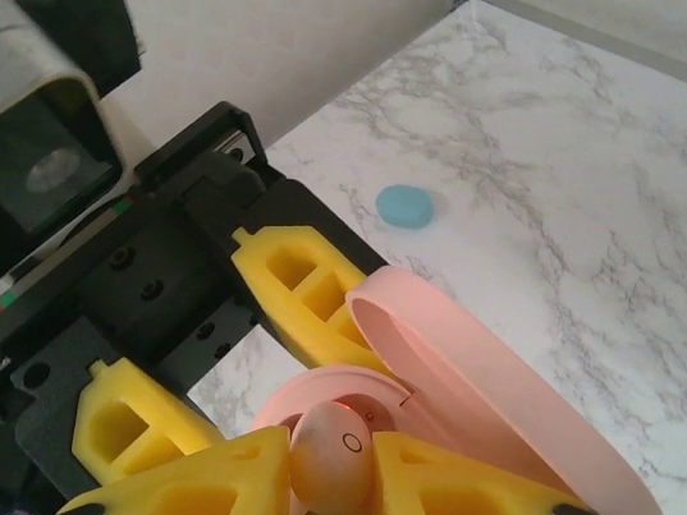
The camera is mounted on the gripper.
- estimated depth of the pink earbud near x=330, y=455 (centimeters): 9
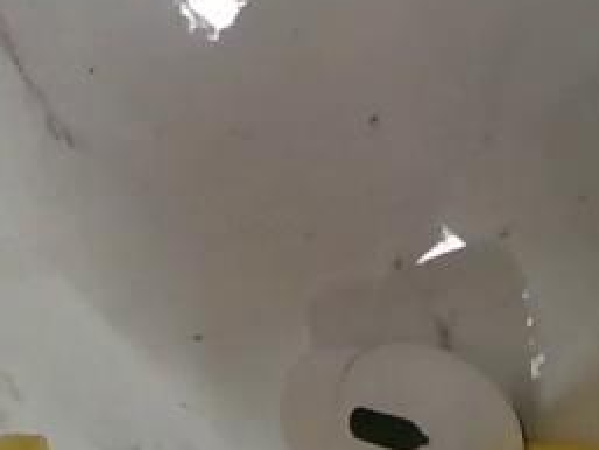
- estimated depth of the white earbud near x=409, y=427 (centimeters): 9
